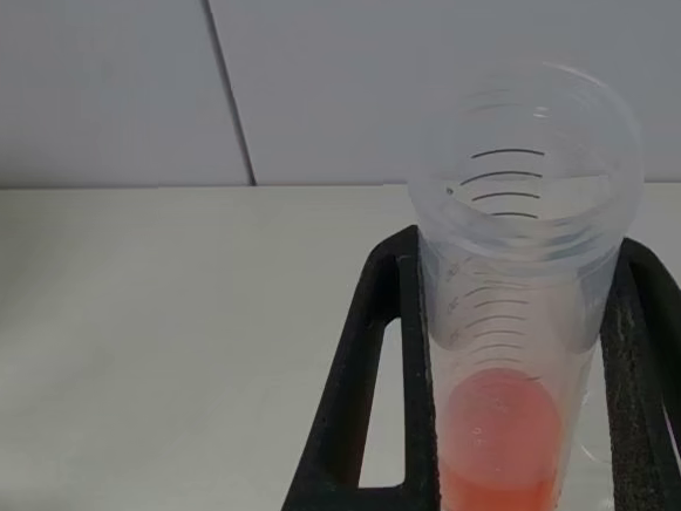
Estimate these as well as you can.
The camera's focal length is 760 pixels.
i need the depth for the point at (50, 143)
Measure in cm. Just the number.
42.2
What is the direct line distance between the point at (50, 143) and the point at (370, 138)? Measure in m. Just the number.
0.168
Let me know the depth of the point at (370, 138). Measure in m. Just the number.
0.394
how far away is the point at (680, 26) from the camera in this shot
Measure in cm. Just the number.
32.4
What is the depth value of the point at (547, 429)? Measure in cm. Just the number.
12.8
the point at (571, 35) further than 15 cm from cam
Yes.
